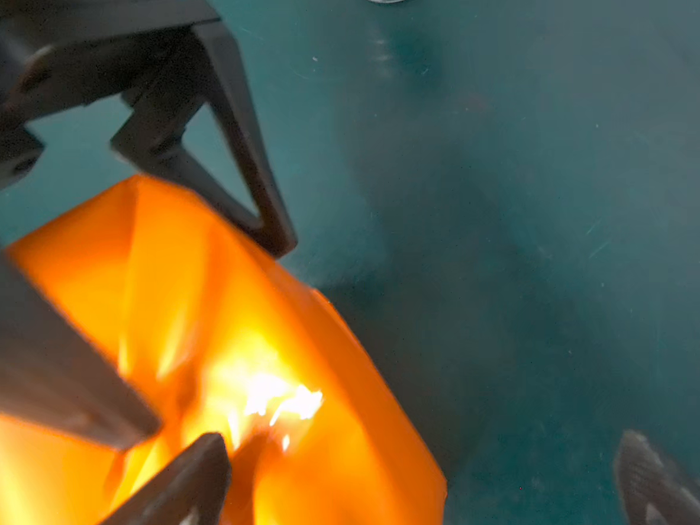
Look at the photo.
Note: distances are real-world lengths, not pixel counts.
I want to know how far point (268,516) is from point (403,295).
158 millimeters
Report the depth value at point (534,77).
258 millimeters
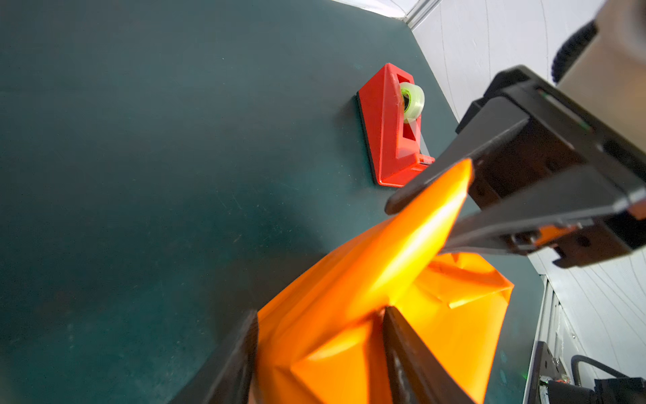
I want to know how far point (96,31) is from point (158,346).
228 millimeters
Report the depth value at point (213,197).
192 millimeters
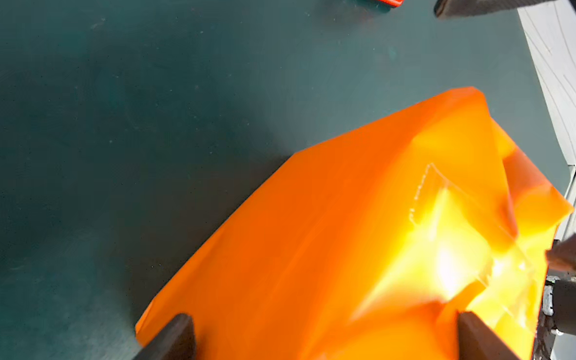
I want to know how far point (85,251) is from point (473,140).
165 millimeters
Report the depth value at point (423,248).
89 millimeters
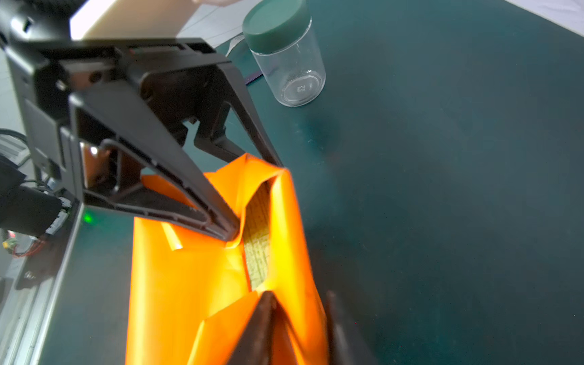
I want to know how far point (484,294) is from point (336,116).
234 millimeters
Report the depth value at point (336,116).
317 millimeters
